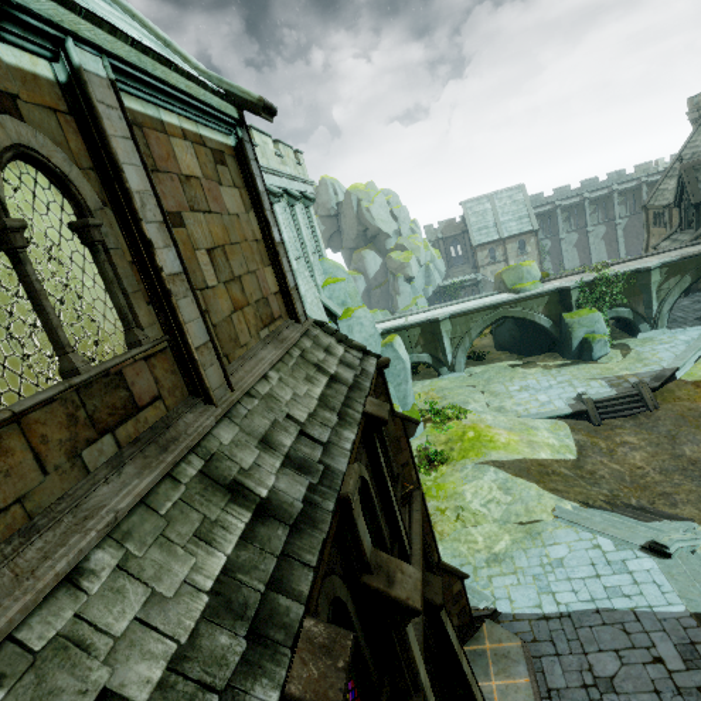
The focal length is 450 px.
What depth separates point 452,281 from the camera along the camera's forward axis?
62.5 meters

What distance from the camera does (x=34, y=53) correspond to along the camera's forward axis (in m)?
4.29

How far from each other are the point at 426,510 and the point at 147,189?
9701 millimetres

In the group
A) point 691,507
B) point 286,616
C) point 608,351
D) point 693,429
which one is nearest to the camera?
point 286,616

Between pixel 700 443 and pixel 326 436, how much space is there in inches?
874

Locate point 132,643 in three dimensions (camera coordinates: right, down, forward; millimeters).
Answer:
(-1415, 1911, 2834)

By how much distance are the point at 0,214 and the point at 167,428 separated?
2.25 m

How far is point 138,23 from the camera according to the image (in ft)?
27.3

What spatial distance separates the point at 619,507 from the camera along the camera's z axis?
17499 mm

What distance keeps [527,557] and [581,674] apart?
4.51m

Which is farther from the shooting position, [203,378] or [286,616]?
[203,378]

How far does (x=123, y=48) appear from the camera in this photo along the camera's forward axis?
17.5ft

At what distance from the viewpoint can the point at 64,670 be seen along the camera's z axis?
251 cm

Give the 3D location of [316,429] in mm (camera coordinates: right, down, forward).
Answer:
(-478, 1150, 6405)

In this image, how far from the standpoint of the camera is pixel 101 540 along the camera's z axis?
10.6 feet

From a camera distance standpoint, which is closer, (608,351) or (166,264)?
(166,264)

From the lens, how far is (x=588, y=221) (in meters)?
64.4

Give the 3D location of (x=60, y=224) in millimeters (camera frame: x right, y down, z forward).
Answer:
(-2734, -1170, 4431)

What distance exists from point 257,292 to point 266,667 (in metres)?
5.99

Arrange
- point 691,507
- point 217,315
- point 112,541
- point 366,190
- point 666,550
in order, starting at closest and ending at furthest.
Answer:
1. point 112,541
2. point 217,315
3. point 666,550
4. point 691,507
5. point 366,190

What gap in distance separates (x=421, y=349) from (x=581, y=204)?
44.3 meters

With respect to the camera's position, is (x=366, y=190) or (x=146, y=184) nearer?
(x=146, y=184)

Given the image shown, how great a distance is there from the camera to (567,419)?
82.1 feet
